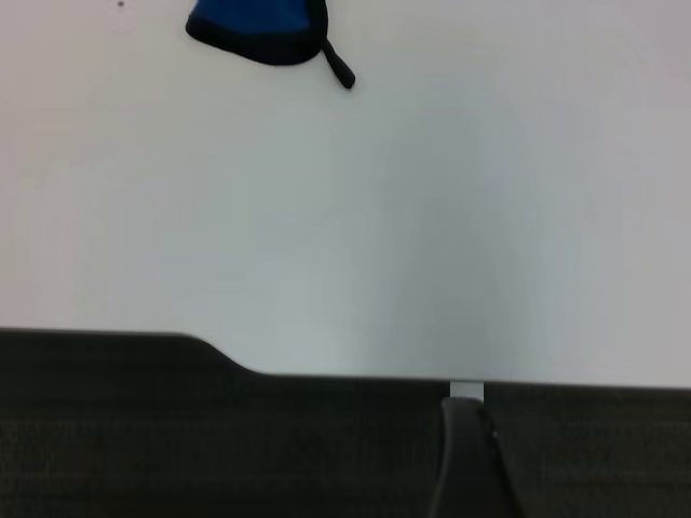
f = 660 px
Next: the spot at pixel (238, 409) or the blue rag seen at (259, 27), which is closer to the camera? Answer in a sentence.
Answer:
Weighing the spot at pixel (238, 409) against the blue rag seen at (259, 27) for camera distance, the nearer is the blue rag seen at (259, 27).
Determine the distance from the spot at pixel (447, 81) to the blue rag seen at (259, 27). Answer in a sentence.
Answer:
The direct distance between the spot at pixel (447, 81) and the blue rag seen at (259, 27) works out to 145 millimeters.
From where this photo was taken, how far away is the spot at pixel (447, 81)? Use a full sentence.
Answer:
The camera's distance to the spot at pixel (447, 81) comes out to 488 millimeters.
Not the pixel distance, the real one: how far is the spot at pixel (159, 202) from the spot at pixel (389, 21)? Answer in a sentence.
Answer:
The distance from the spot at pixel (159, 202) to the spot at pixel (389, 21) is 219 millimeters.
What's the depth to the spot at pixel (225, 134)? Answer in a sentence.
Answer:
In camera coordinates, the spot at pixel (225, 134) has a depth of 477 millimeters.
How far back from the lens is the spot at pixel (389, 21)? Answer in a sentence.
Answer:
In this image, the depth of the spot at pixel (389, 21) is roughly 499 millimeters.
I'd like to know the distance between the spot at pixel (132, 248) and the spot at pixel (238, 409). Answer in a sentence.
Answer:
A string stretched from the spot at pixel (132, 248) to the spot at pixel (238, 409) would measure 330 millimeters.
